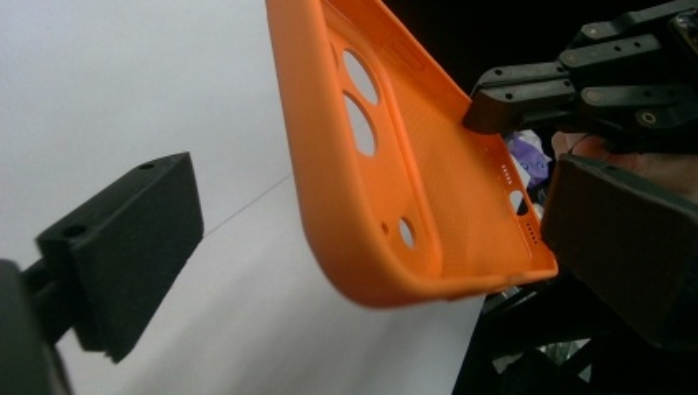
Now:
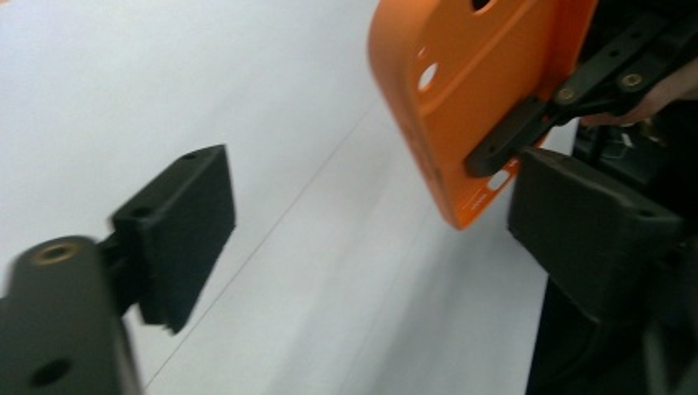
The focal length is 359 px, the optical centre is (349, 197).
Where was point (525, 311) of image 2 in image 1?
[443, 376]
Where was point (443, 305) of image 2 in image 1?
[371, 353]
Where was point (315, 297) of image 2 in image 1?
[245, 313]
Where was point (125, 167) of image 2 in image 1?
[62, 97]
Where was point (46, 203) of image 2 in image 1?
out of view
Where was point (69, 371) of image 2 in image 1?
on the gripper
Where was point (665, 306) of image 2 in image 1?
on the gripper
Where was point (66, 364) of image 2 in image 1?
on the gripper
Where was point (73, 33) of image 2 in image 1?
out of view
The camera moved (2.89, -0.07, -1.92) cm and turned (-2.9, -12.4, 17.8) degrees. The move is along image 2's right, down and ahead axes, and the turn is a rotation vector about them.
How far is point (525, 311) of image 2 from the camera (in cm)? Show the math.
Match in image 1: (443, 376)
Lens distortion: small
Corrected for the turn = (443, 376) rotated by (2.9, 12.4, -17.8) degrees = (582, 319)
Shift in x = 582 - 525 = 57 px
Pixels from centre = 582 - 349 = 233 px
Depth = (focal length * move right - pixels from centre * move ahead) / shift = (359 * 2.89 - 233 * (-1.92)) / 57 = (1037.51 - (-447.36)) / 57 = 1484.87 / 57 = 26.1 cm
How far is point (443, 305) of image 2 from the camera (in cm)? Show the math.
Match in image 1: (371, 353)
Lens distortion: small
Corrected for the turn = (371, 353) rotated by (2.9, 12.4, -17.8) degrees = (495, 313)
Shift in x = 495 - 443 = 52 px
Pixels from centre = 495 - 349 = 146 px
Depth = (focal length * move right - pixels from centre * move ahead) / shift = (359 * 2.89 - 146 * (-1.92)) / 52 = (1037.51 - (-280.32)) / 52 = 1317.83 / 52 = 25.3 cm
